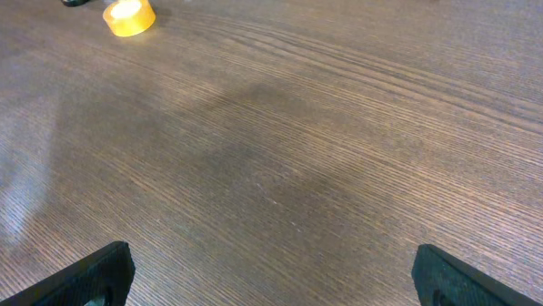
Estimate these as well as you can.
Q1. Which is further off, the point at (x=193, y=243) or the point at (x=308, y=96)?
1) the point at (x=193, y=243)
2) the point at (x=308, y=96)
A1. 2)

Q2. Which is further off, the tape roll at (x=129, y=15) or the point at (x=208, y=168)?
1) the point at (x=208, y=168)
2) the tape roll at (x=129, y=15)
A2. 2)

Q3. Which is further off, the point at (x=352, y=65) or the point at (x=389, y=148)?
1) the point at (x=352, y=65)
2) the point at (x=389, y=148)
A3. 1)

Q4. How much distance separates the camera from the point at (x=385, y=212)?
1) 19.4 cm
2) 38.2 cm
3) 9.8 cm
A4. 1)

Q5. Depth estimate for the point at (x=440, y=228), please.
1) 18.4 cm
2) 26.9 cm
A5. 1)

Q6. Roughly how far is the tape roll at (x=129, y=15) from the point at (x=389, y=148) in the actual scene?
1) 56.7 cm
2) 32.0 cm
3) 100.2 cm
A6. 2)

Q7. Not the pixel distance, the real one: how far is the point at (x=193, y=243) from the point at (x=440, y=228)?
1) 24.4 cm
2) 16.1 cm
A7. 2)

